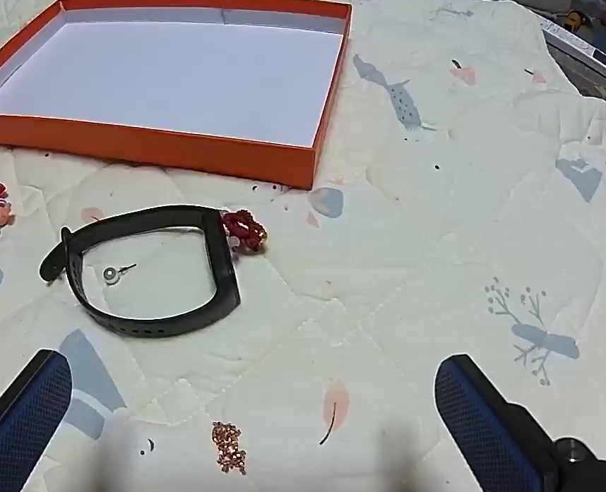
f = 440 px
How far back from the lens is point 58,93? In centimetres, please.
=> 28.8 centimetres
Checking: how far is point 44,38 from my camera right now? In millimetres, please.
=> 336 millimetres
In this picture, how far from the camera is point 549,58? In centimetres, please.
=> 38.1 centimetres
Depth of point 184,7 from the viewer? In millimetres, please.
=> 340 millimetres
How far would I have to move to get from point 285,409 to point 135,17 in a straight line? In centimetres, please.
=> 37.0 centimetres
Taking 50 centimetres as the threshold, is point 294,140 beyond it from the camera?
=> no
